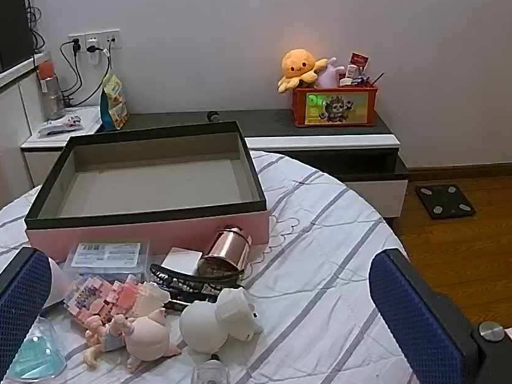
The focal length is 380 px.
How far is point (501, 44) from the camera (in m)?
1.407
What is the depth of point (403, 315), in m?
0.084
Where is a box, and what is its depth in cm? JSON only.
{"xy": [343, 107], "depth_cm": 141.1}
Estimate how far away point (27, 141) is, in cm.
145.6
